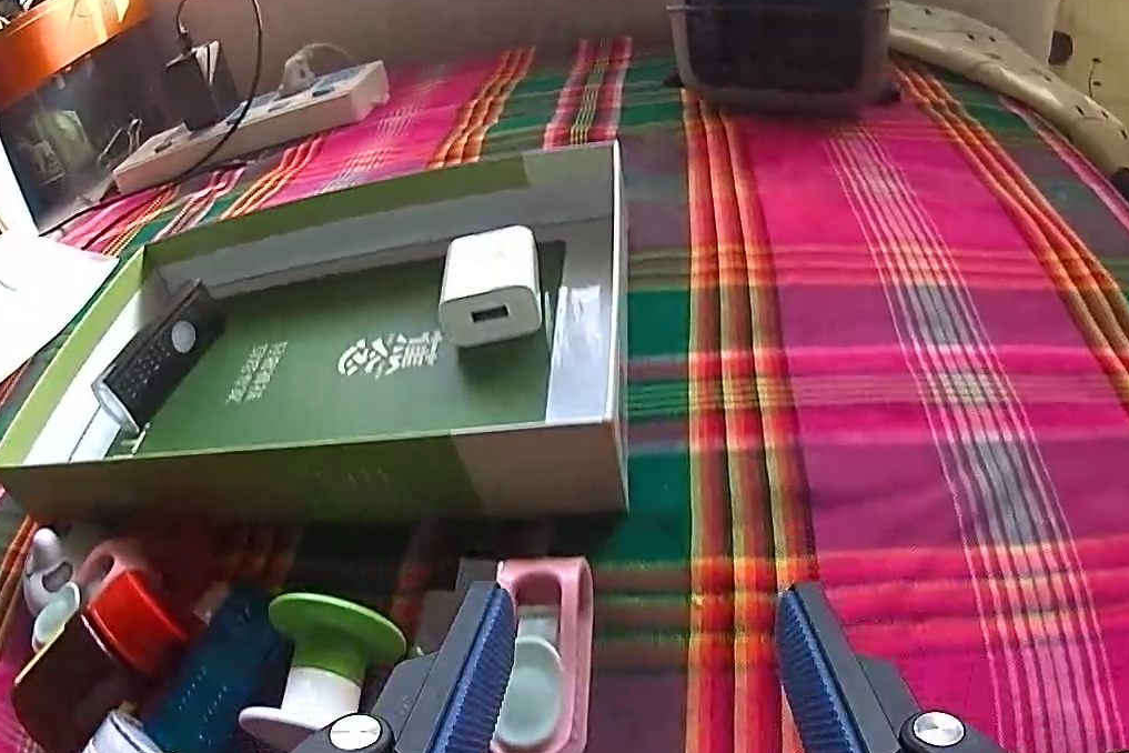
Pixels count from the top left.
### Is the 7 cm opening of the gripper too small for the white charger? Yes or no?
no

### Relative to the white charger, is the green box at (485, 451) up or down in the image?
down

